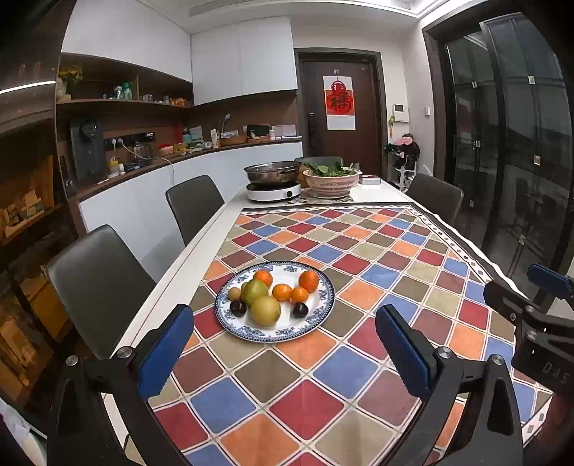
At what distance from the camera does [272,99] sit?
1924 mm

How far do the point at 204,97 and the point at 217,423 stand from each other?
2.307m

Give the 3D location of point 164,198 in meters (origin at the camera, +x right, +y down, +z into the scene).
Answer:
(-0.744, -0.284, 1.209)

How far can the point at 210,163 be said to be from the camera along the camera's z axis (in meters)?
1.885

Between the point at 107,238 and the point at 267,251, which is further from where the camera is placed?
the point at 107,238

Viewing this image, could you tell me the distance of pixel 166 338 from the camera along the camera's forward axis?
0.257 feet

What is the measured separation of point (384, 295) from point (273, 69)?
6.794 ft

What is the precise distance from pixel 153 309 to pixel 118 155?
4.612ft

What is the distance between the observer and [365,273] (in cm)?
44.4

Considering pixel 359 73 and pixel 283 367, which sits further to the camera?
pixel 359 73

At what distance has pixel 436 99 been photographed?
1.279 meters

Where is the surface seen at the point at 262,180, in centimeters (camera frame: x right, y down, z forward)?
(-9.5, -27.5, 91.7)

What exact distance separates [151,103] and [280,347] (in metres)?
1.835

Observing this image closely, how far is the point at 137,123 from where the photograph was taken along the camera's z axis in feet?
4.285

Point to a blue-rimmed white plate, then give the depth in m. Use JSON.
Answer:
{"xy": [273, 332], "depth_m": 0.320}

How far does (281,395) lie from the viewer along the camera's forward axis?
23.3 centimetres

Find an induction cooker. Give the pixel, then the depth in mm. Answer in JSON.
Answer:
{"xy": [273, 181], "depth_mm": 903}

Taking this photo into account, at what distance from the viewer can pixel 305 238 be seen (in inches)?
24.03

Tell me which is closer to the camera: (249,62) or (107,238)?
(107,238)
